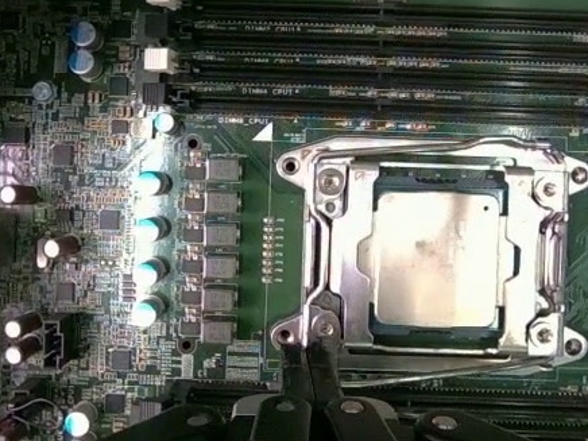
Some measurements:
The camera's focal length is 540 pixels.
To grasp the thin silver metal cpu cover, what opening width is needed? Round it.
4 cm.
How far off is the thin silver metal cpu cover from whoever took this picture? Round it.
17 cm.
